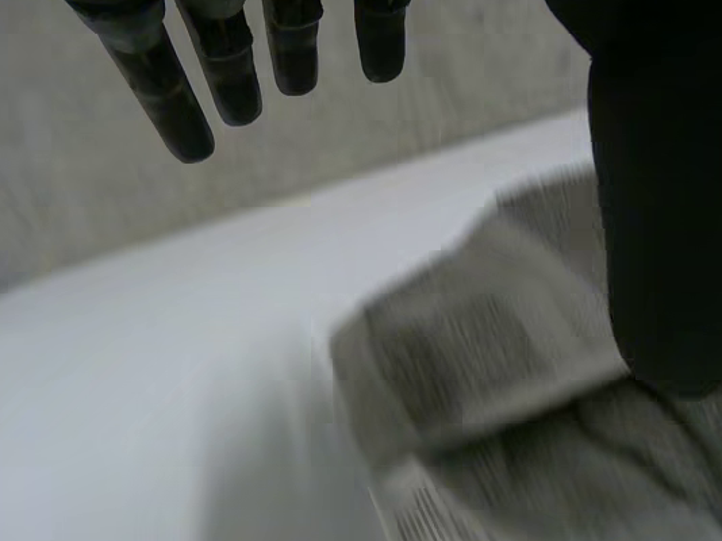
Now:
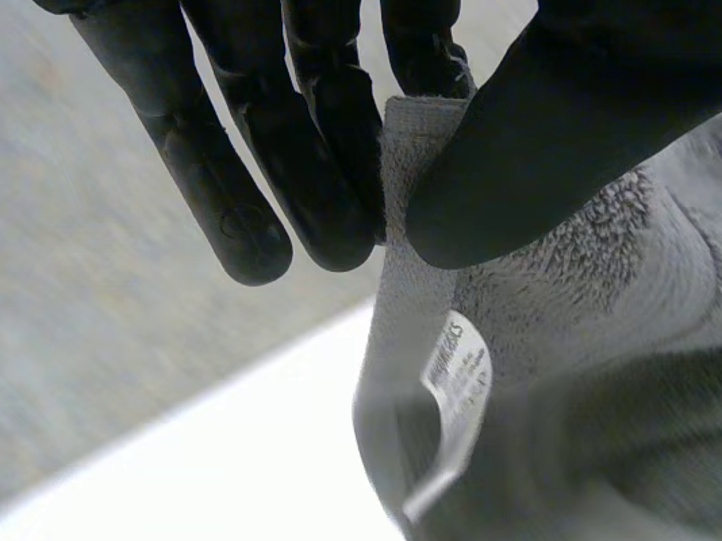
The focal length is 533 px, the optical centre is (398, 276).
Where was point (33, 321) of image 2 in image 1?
[57, 102]
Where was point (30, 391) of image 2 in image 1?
[49, 176]
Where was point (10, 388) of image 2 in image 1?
[29, 169]
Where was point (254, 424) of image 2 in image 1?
[270, 254]
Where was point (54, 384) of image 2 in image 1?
[74, 175]
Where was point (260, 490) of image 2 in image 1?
[265, 314]
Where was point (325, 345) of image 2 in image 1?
[355, 194]
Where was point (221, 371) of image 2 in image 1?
[244, 199]
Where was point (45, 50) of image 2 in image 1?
out of view
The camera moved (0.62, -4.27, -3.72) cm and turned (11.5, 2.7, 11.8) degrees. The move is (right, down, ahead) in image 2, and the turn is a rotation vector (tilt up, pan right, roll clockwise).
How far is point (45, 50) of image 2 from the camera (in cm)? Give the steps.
In image 1: out of view, so can't triangulate
Estimated depth ≈ 56.8 cm
